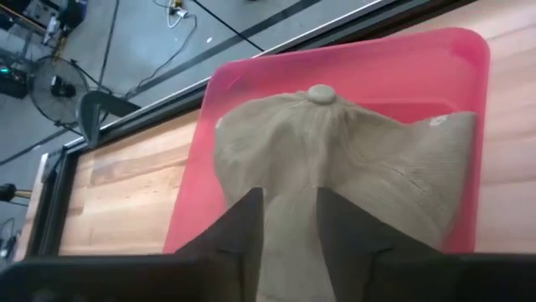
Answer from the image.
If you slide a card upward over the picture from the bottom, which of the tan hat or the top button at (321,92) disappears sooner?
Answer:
The tan hat
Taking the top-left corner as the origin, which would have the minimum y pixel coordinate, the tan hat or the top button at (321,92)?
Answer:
The top button
